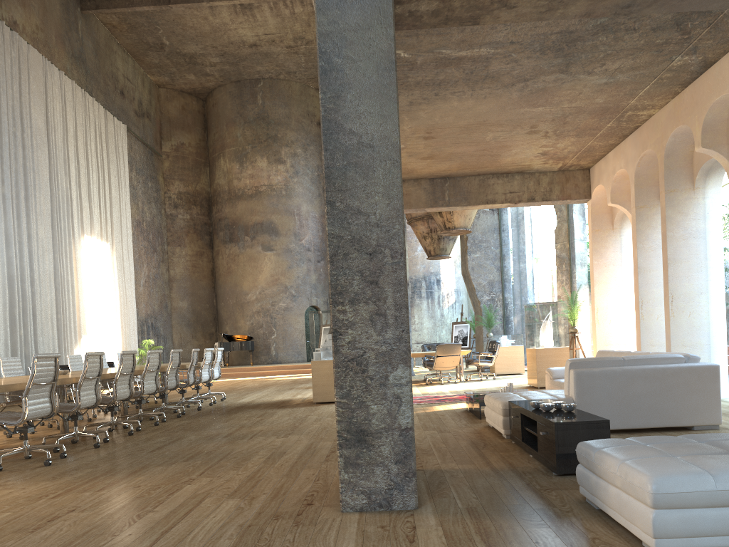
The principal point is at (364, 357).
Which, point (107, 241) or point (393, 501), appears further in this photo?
point (107, 241)

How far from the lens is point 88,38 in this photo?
18906mm

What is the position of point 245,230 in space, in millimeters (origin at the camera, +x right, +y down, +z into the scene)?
(-4730, -5064, 24817)

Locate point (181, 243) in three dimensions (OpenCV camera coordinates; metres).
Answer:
(-7.40, -4.62, 25.34)

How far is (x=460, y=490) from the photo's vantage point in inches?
157

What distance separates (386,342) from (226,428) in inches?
184

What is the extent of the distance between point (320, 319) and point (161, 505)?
39995 millimetres

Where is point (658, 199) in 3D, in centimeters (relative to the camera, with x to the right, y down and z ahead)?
(433, -234, 920)

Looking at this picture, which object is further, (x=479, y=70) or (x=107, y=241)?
(x=107, y=241)

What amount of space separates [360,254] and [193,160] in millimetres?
24481

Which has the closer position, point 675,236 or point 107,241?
point 675,236

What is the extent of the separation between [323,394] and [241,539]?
23.7ft

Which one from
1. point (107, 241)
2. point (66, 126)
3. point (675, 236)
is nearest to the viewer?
point (675, 236)

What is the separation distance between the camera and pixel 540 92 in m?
7.45

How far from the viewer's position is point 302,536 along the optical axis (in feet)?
10.4

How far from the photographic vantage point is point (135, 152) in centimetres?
2219

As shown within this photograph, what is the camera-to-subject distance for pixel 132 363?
309 inches

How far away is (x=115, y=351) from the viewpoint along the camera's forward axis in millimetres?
19280

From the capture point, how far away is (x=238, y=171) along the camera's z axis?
81.5 feet

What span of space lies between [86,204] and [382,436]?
17117 mm

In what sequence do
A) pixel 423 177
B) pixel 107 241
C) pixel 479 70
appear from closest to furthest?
1. pixel 479 70
2. pixel 423 177
3. pixel 107 241

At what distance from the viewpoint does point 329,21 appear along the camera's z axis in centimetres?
354

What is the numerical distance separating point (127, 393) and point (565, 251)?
1130 centimetres
